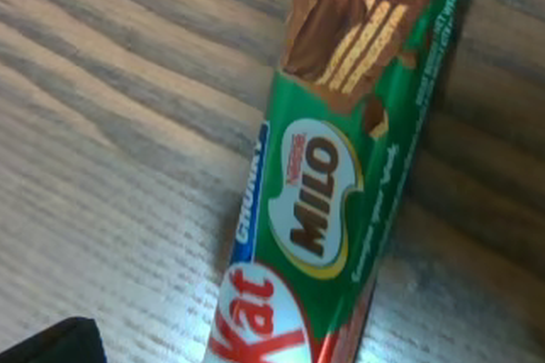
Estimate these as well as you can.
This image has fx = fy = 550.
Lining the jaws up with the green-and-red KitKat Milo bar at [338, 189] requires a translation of 0.2 cm left and 2.4 cm up.
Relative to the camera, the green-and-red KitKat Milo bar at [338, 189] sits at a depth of 9.7 cm.
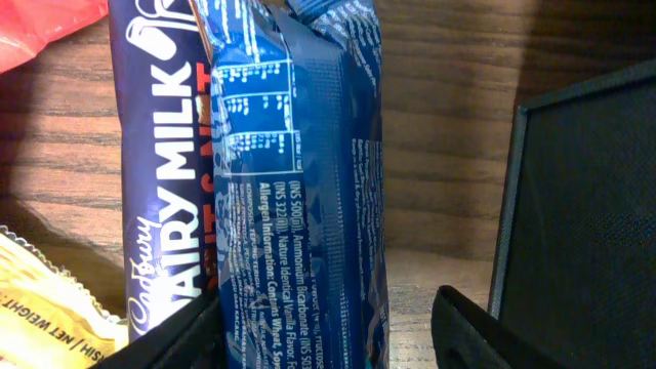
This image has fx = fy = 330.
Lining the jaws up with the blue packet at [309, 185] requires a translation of 0.4 cm left and 4.1 cm up.
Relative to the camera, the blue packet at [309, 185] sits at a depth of 7.0 cm.
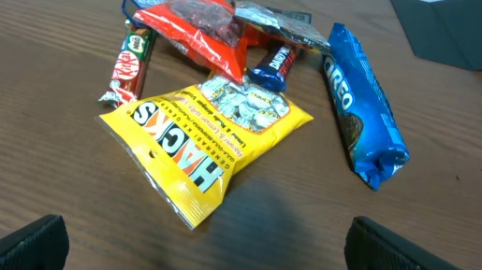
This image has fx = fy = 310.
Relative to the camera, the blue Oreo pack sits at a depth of 27.4 cm.
